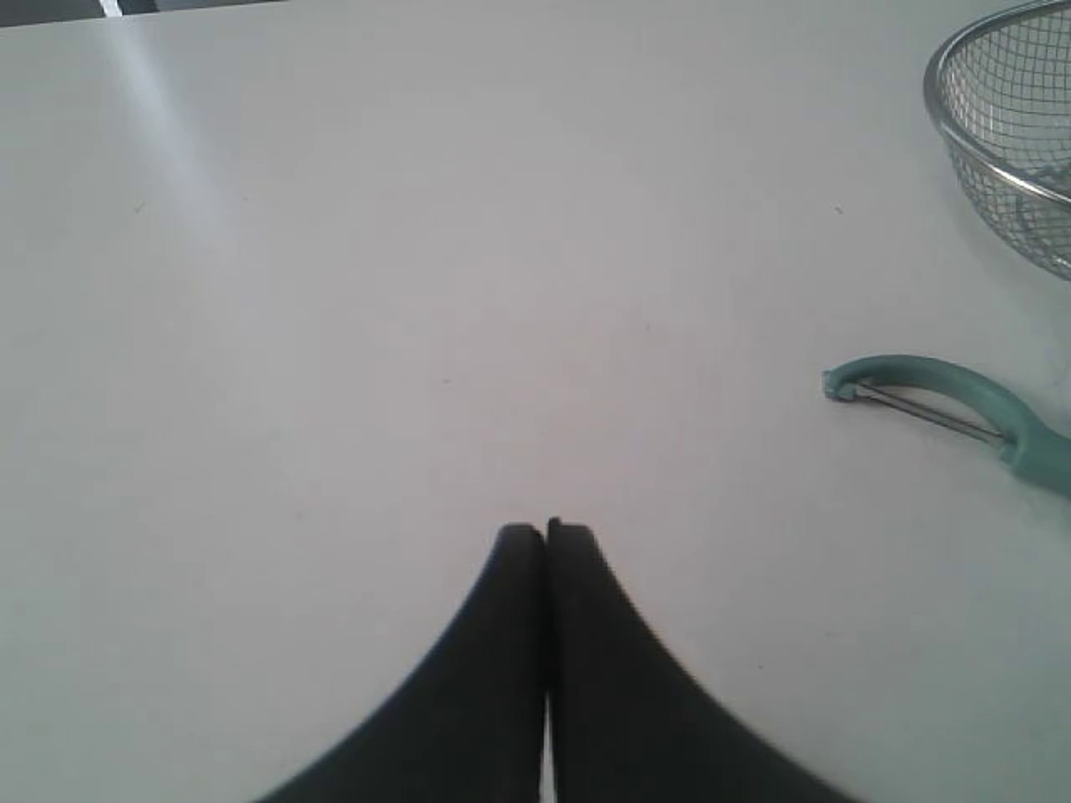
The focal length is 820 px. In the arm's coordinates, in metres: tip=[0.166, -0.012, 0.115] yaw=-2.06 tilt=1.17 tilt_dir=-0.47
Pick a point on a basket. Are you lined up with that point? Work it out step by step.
Basket: pixel (998, 79)
Going straight down, the gripper lands: below the image
Gap right in the image ≈ 0.213 m
Gap up in the image ≈ 0.314 m
Image right, in the arm's axes = (cos(yaw), sin(yaw)) = (cos(-2.06), sin(-2.06)) = (-0.470, -0.883)
Image up, in the arm's axes = (-sin(yaw), cos(yaw)) = (0.883, -0.470)
Move = gap right · image right + gap up · image up = 0.213 · (-0.470, -0.883) + 0.314 · (0.883, -0.470) = (0.177, -0.336) m
Target = tip + move = (0.166, -0.012) + (0.177, -0.336) = (0.343, -0.348) m
Distance to move = √(0.177² + (-0.336)²) = 0.380 m
Lined up (within 0.02 m)? 0.380 ≥ 0.02, so no
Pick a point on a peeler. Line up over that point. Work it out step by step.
Peeler: pixel (1035, 450)
Going straight down, the gripper lands: below the image
Gap right in the image ≈ 0.161 m
Gap up in the image ≈ 0.119 m
Image right, in the arm's axes = (cos(yaw), sin(yaw)) = (cos(-2.06), sin(-2.06)) = (-0.470, -0.883)
Image up, in the arm's axes = (-sin(yaw), cos(yaw)) = (0.883, -0.470)
Move = gap right · image right + gap up · image up = 0.161 · (-0.470, -0.883) + 0.119 · (0.883, -0.470) = (0.029, -0.198) m
Target = tip + move = (0.166, -0.012) + (0.029, -0.198) = (0.195, -0.210) m
Distance to move = √(0.029² + (-0.198)²) = 0.200 m
Lined up before the move (within 0.02 m)? 0.200 ≥ 0.02, so no
